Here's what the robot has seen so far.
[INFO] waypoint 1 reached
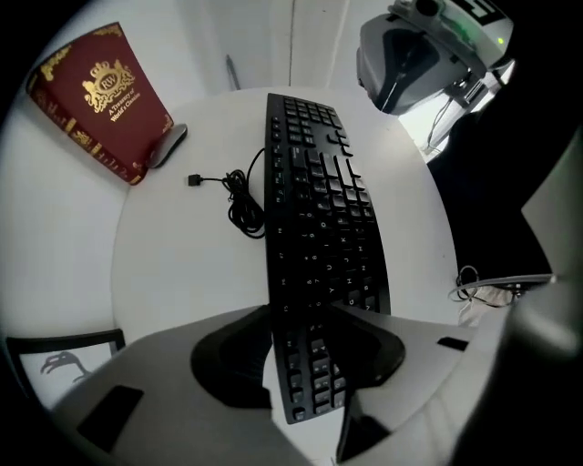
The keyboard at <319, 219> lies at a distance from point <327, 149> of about 8.6 centimeters.
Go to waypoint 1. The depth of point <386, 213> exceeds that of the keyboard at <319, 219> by 4.5 centimeters.
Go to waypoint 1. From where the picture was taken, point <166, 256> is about 14.6 centimeters away.
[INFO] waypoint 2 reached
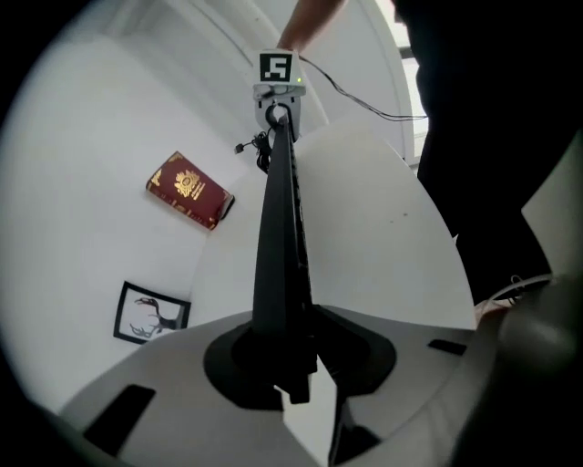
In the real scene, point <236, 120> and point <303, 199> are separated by 98.3 centimeters, point to point.
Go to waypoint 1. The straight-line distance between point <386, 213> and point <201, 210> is 24.8 centimeters.
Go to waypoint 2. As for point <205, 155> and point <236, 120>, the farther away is point <236, 120>.
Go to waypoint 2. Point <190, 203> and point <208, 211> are 7.3 centimeters apart.
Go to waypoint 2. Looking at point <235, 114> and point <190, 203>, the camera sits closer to point <190, 203>.
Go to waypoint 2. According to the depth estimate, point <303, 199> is 25.9 centimeters from the camera.
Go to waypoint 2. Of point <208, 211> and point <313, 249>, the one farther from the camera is point <208, 211>.
